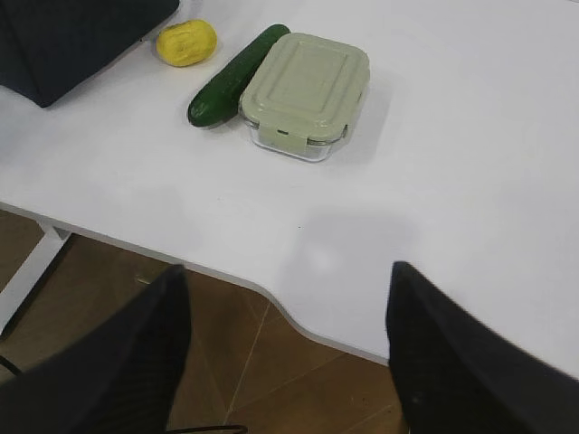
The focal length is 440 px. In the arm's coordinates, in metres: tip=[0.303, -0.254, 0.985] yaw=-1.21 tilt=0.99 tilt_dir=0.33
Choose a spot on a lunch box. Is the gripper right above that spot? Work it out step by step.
Lunch box: pixel (306, 86)
Where the gripper would land: (263, 410)
Gap right in the image ≈ 0.033 m
Gap up in the image ≈ 0.272 m
Image right, in the arm's axes = (cos(yaw), sin(yaw)) = (cos(-1.21), sin(-1.21)) = (0.353, -0.936)
Image up, in the arm's axes = (-sin(yaw), cos(yaw)) = (0.936, 0.353)
Move = gap right * image right + gap up * image up = 0.033 * (0.353, -0.936) + 0.272 * (0.936, 0.353) = (0.266, 0.065) m
New position = tip + move = (0.303, -0.254) + (0.266, 0.065) = (0.569, -0.189) m
Distance to move = sqrt(0.266^2 + 0.065^2) = 0.274 m
Lined up (within 0.02 m)? 0.274 >= 0.02, so no
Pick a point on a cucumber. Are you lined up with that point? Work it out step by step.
Cucumber: pixel (236, 75)
Where the gripper would land: (263, 410)
Gap right in the image ≈ -0.035 m
Gap up in the image ≈ 0.313 m
Image right, in the arm's axes = (cos(yaw), sin(yaw)) = (cos(-1.21), sin(-1.21)) = (0.353, -0.936)
Image up, in the arm's axes = (-sin(yaw), cos(yaw)) = (0.936, 0.353)
Move = gap right * image right + gap up * image up = -0.035 * (0.353, -0.936) + 0.313 * (0.936, 0.353) = (0.281, 0.143) m
New position = tip + move = (0.303, -0.254) + (0.281, 0.143) = (0.584, -0.111) m
Distance to move = sqrt(0.281^2 + 0.143^2) = 0.315 m
Lined up (within 0.02 m)? 0.315 >= 0.02, so no
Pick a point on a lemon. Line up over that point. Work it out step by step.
Lemon: pixel (185, 42)
Where the gripper would land: (263, 410)
Gap right in the image ≈ -0.093 m
Gap up in the image ≈ 0.369 m
Image right, in the arm's axes = (cos(yaw), sin(yaw)) = (cos(-1.21), sin(-1.21)) = (0.353, -0.936)
Image up, in the arm's axes = (-sin(yaw), cos(yaw)) = (0.936, 0.353)
Move = gap right * image right + gap up * image up = -0.093 * (0.353, -0.936) + 0.369 * (0.936, 0.353) = (0.313, 0.217) m
New position = tip + move = (0.303, -0.254) + (0.313, 0.217) = (0.616, -0.037) m
Distance to move = sqrt(0.313^2 + 0.217^2) = 0.381 m
Lined up already (within 0.02 m)? 0.381 >= 0.02, so no
